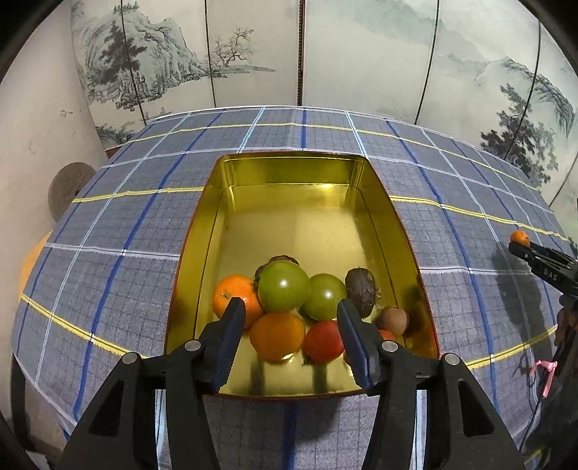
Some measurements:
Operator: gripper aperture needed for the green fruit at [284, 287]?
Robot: About 1.4 inches.
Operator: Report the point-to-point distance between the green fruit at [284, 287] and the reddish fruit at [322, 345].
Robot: About 1.8 inches.
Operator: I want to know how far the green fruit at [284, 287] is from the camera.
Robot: About 5.4 inches.
